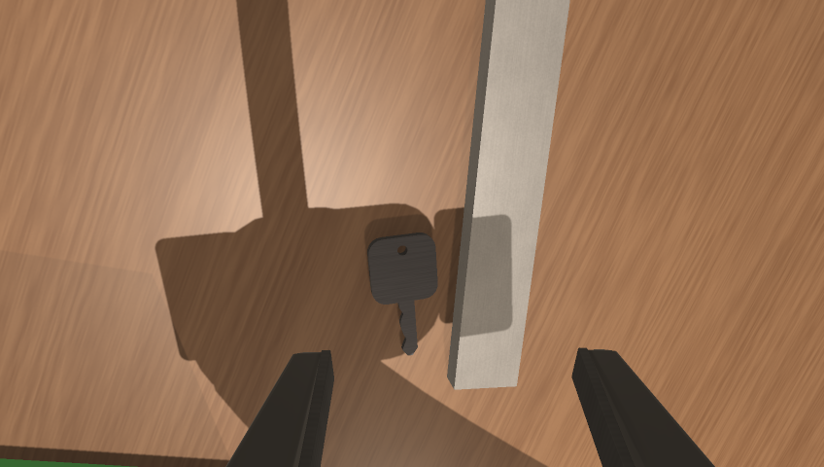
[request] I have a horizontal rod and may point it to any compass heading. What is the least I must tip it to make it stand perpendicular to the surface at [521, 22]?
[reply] 90 deg.
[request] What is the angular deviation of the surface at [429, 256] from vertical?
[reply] 90 deg.
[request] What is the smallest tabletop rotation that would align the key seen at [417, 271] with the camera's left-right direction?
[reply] 86 deg.
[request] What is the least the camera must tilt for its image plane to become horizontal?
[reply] 19 deg.
